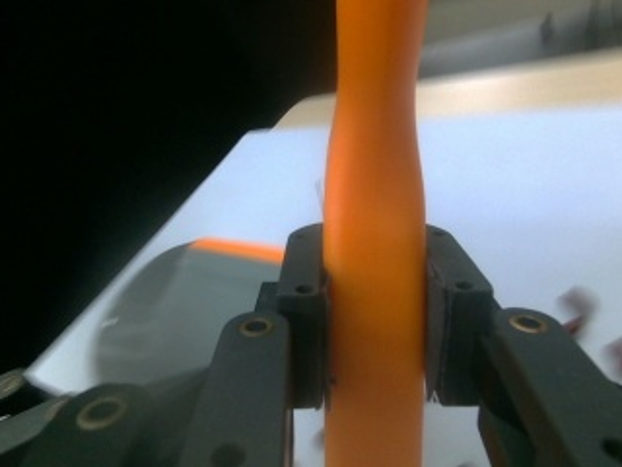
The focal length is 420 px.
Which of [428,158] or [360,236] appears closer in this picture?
[360,236]

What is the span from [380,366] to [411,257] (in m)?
0.02

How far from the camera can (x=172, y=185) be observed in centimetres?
66.8

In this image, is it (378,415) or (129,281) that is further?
(129,281)

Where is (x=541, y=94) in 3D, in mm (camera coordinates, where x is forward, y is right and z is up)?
(346, 194, 117)

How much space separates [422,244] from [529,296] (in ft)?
0.54

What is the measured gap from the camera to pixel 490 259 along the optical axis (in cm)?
24.4

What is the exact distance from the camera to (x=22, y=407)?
0.10 meters

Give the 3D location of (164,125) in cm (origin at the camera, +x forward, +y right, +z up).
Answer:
(64.3, -22.0, 16.3)

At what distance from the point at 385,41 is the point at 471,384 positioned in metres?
0.07

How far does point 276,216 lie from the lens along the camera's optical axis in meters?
0.39

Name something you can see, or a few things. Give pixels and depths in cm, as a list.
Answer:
- handle (374, 292): 8.3 cm

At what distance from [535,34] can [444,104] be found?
1530mm

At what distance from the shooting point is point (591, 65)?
0.35 m

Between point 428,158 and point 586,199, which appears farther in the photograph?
point 428,158

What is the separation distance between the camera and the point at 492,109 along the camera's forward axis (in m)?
0.36

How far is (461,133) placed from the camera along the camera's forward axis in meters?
0.34

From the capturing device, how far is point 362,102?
0.265 ft
